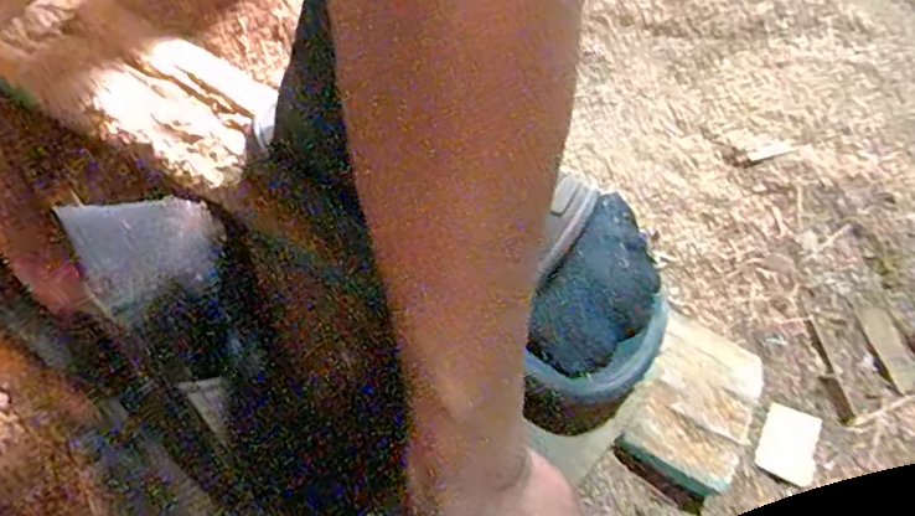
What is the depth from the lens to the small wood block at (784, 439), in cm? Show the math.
Edges: (800, 411), (779, 479)
Physical span across the line of sight ≈ 4.3 cm
Apparent span = √((800 − 779)² + (479 − 411)²) = 71 px
Focal length ≈ 690 px
Depth = focal length × physical span ÷ apparent span = 690 × 4.3 ÷ 71 = 41.8 cm
